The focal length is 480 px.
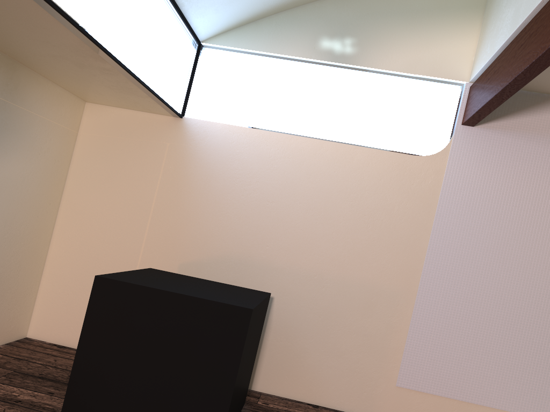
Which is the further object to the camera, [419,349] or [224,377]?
[419,349]

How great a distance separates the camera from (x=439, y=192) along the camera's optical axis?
345 centimetres

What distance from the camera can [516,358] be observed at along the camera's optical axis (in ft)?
11.0

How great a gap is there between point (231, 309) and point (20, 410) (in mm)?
1262

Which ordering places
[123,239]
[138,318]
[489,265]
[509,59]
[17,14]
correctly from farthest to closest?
[123,239], [489,265], [509,59], [138,318], [17,14]

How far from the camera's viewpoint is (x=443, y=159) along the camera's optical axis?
3460mm

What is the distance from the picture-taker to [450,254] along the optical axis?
11.2 ft

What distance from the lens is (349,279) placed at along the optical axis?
3490mm

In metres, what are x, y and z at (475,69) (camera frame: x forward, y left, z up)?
(3.38, -1.43, 1.11)

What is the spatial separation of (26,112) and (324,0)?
2.32 meters

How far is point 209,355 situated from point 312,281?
125 centimetres

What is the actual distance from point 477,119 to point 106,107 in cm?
279

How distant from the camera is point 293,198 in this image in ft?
11.7

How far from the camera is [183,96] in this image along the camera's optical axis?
12.2 ft

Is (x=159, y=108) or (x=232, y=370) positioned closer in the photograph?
(x=232, y=370)

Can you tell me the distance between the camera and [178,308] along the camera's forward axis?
2.48 metres

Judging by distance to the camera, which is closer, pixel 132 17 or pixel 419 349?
pixel 132 17

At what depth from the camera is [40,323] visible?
3.74 m

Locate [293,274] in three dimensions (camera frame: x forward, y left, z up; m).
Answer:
(3.53, -0.14, -0.37)

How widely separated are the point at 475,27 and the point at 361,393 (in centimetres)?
284

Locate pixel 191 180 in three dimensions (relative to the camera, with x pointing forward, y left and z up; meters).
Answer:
(3.65, 0.64, 0.34)

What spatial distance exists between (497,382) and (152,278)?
2.49 meters

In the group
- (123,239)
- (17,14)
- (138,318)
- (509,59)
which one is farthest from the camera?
(123,239)
